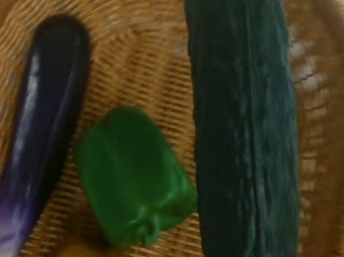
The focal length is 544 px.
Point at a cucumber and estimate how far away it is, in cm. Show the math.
Pixel: (244, 160)
Endpoints: (196, 182), (297, 175)
Apparent size = √((297 − 196)² + (182 − 175)²) = 101 px
Physical size ≈ 2.9 cm
Depth = focal length × physical size ÷ apparent size = 544 × 2.9 ÷ 101 = 15.6 cm
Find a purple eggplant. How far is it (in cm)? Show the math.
Pixel: (31, 142)
Endpoints: (11, 152), (62, 167)
Apparent size = √((62 − 11)² + (167 − 152)²) = 53 px
Physical size ≈ 3.5 cm
Depth = focal length × physical size ÷ apparent size = 544 × 3.5 ÷ 53 = 35.9 cm
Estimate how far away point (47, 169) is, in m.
0.370
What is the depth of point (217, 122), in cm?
15.6
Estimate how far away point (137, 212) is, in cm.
32.0
